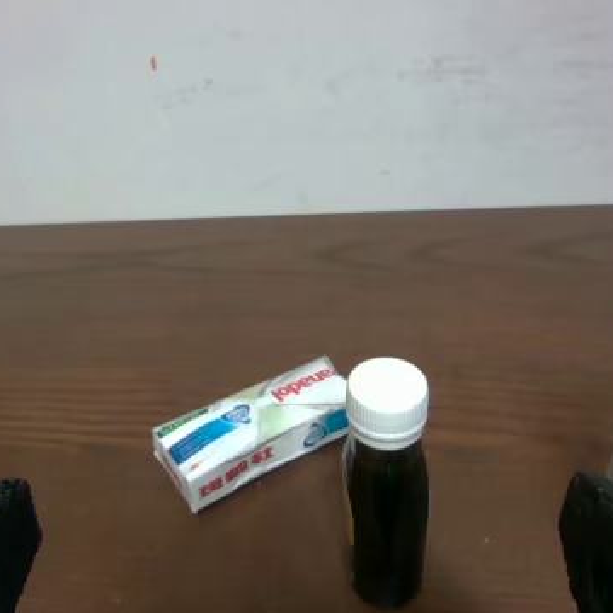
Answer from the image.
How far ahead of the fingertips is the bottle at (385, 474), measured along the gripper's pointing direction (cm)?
That'd be 8.2 cm.

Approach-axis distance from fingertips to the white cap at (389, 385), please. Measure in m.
The white cap at (389, 385): 0.094 m.

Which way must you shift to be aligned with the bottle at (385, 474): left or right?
Looks like right.

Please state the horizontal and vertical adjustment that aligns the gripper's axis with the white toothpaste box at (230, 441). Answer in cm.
You'd move 2.8 cm to the left and 11.7 cm down.

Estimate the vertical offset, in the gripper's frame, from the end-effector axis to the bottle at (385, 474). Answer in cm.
In the gripper frame, the vertical correction needed to align with the bottle at (385, 474) is 7.0 cm down.

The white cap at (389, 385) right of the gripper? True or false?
True.

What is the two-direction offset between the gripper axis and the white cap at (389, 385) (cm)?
The in-plane displacement from the gripper axis to the white cap at (389, 385) amounts to 3.7 cm to the right and 3.9 cm down.

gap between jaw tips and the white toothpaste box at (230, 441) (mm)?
198 mm in a straight line.

